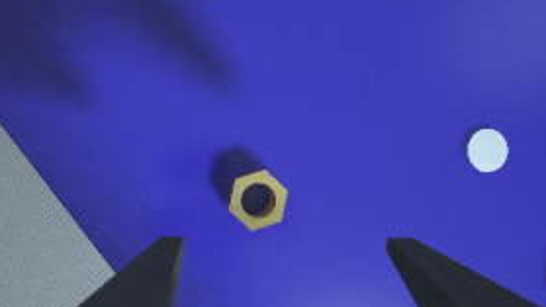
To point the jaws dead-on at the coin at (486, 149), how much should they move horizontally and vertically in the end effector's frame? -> right: 11.9 cm / up: 0.5 cm
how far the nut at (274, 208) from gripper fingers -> 5.3 cm
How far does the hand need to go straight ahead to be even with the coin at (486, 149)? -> 8.4 cm
